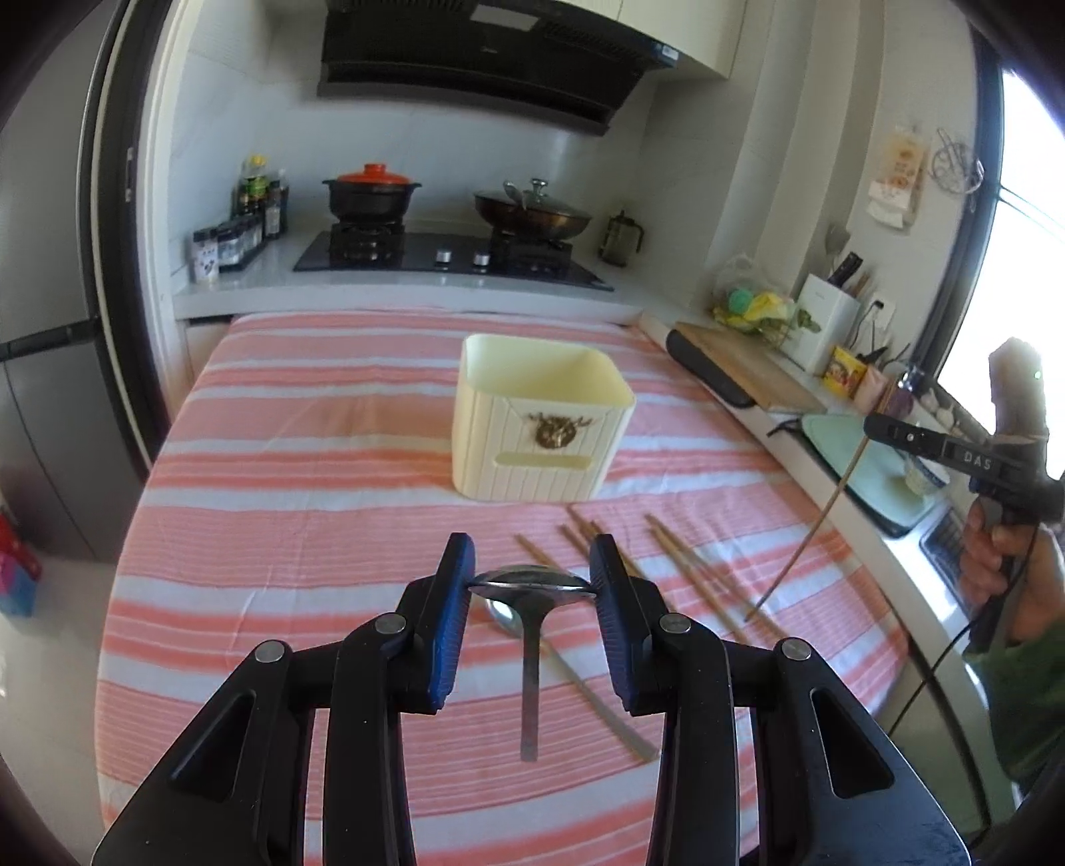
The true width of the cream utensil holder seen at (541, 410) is 6.3 inches.
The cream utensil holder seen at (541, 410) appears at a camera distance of 13.9 inches.
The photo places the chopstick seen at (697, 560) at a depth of 15.9 inches.
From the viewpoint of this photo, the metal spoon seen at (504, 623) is 12.1 inches away.
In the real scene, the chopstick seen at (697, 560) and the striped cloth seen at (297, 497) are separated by 16.3 inches, point to point.
